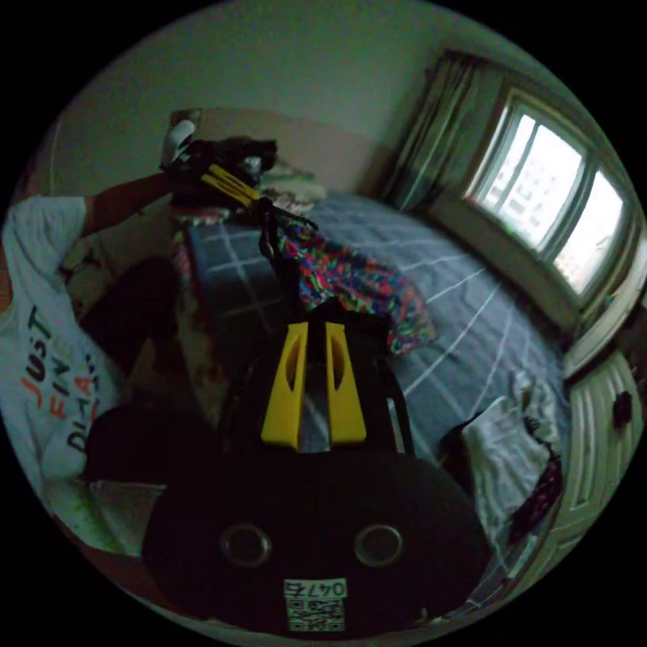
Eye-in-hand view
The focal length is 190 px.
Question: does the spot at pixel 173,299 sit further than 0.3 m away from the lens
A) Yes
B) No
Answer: A

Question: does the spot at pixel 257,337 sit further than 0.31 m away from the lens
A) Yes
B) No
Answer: A

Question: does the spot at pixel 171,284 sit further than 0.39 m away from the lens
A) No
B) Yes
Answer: B

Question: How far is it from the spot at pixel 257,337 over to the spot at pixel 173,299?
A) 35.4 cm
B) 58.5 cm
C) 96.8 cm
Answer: A

